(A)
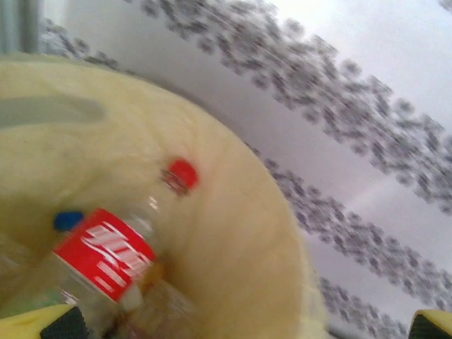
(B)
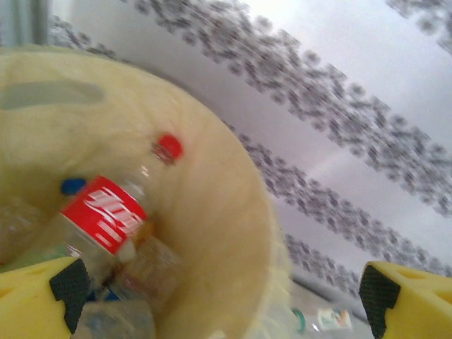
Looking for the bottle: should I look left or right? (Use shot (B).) left
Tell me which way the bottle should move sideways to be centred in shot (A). right
